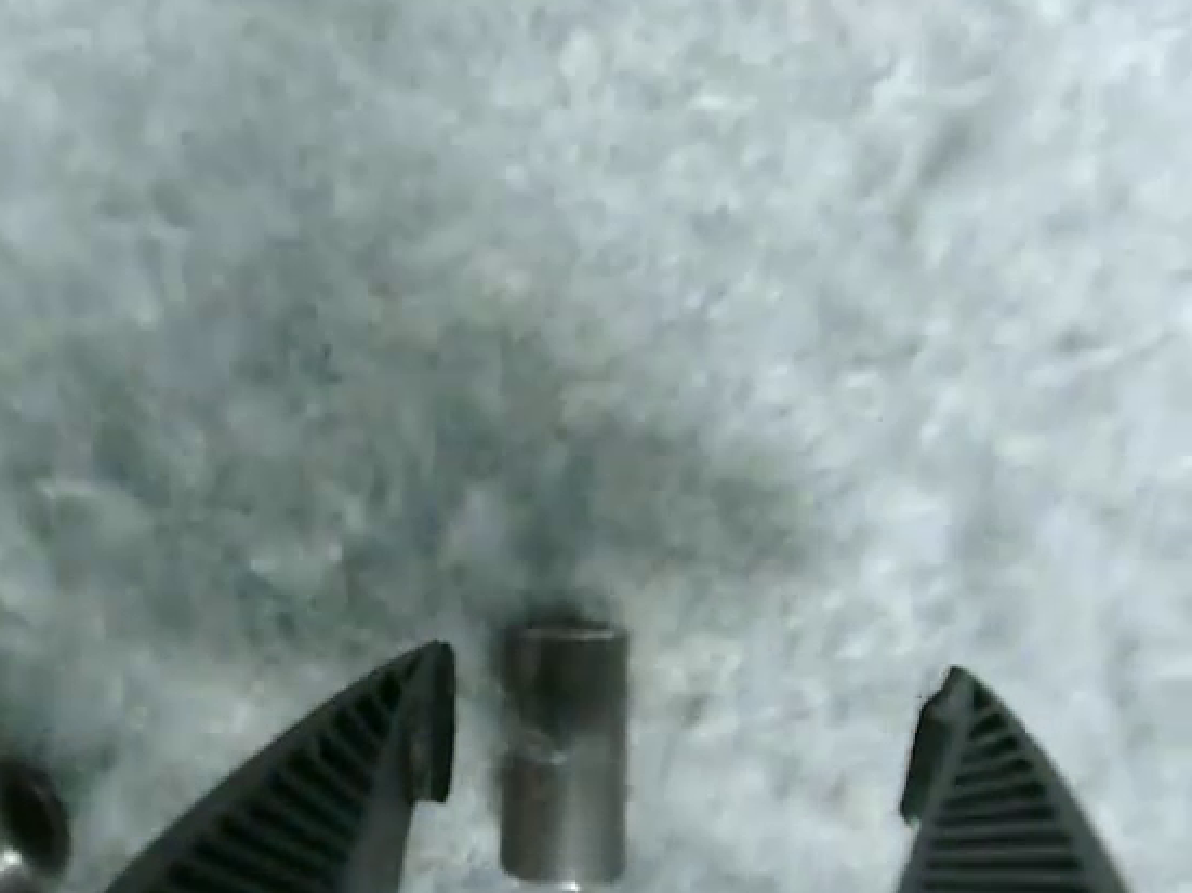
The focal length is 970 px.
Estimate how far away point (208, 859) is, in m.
0.087
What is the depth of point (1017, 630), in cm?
15.0
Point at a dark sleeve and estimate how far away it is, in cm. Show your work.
Position in the image: (563, 749)
Edge pixels: (505, 751), (626, 753)
Span in pixels = √((626 − 505)² + (753 − 751)²) = 121 px
Real span ≈ 1.7 cm
Distance = focal length × real span / span in pixels = 970 × 1.7 / 121 = 13.6 cm
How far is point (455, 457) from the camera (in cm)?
14.6
